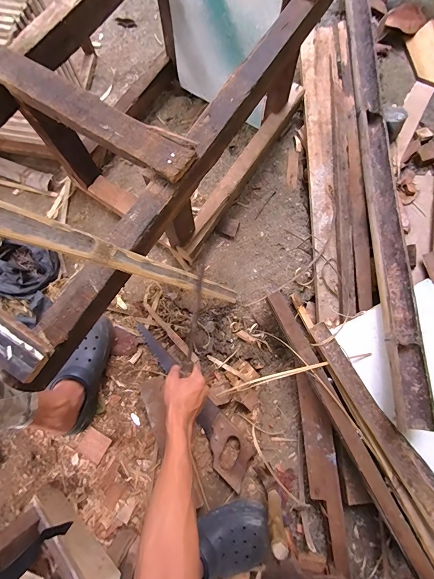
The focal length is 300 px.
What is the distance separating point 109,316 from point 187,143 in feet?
1.61

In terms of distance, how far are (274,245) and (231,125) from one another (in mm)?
360

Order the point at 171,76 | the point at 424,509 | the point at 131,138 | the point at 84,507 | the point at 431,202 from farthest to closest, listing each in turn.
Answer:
1. the point at 171,76
2. the point at 431,202
3. the point at 84,507
4. the point at 424,509
5. the point at 131,138

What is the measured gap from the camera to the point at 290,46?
0.52 m

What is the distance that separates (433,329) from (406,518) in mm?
376

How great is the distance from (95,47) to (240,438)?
1210 mm

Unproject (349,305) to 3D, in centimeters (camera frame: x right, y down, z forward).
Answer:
(30.2, 3.7, 68.5)

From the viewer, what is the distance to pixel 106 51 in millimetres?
952

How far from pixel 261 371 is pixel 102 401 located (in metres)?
0.39

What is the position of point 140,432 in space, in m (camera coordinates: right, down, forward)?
(-0.182, 0.342, 0.714)

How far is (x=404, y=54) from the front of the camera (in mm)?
907

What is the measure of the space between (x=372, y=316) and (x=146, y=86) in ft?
2.74

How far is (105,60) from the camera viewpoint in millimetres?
944

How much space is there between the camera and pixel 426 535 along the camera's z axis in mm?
578

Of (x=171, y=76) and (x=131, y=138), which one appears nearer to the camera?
(x=131, y=138)

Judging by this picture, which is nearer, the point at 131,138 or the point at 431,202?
the point at 131,138

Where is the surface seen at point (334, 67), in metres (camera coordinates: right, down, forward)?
(0.321, -0.608, 0.821)

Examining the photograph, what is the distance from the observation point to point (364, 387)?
2.009 feet

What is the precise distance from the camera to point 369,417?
600 mm

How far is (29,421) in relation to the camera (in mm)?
544

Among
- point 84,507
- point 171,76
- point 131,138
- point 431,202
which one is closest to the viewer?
point 131,138

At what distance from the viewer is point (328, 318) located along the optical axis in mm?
713

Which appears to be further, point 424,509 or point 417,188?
point 417,188
